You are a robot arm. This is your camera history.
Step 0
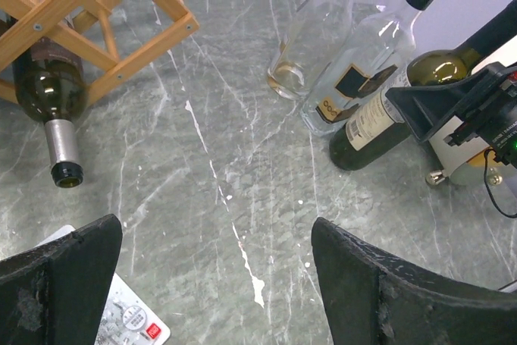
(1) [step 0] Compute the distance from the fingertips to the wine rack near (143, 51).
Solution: Distance is 30.0cm.
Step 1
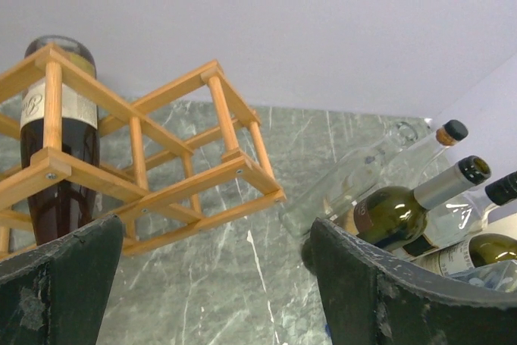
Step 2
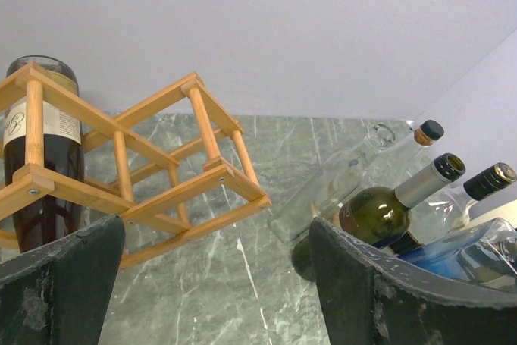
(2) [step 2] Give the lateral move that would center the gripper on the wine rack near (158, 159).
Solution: Roughly 9.0cm to the left for the wine rack near (158, 159).
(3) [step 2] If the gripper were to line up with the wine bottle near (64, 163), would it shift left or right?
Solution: Left.
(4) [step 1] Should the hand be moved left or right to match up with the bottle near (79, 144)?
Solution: For the bottle near (79, 144), it's left.
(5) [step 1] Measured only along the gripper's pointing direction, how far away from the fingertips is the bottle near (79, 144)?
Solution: Estimated 14.9cm.
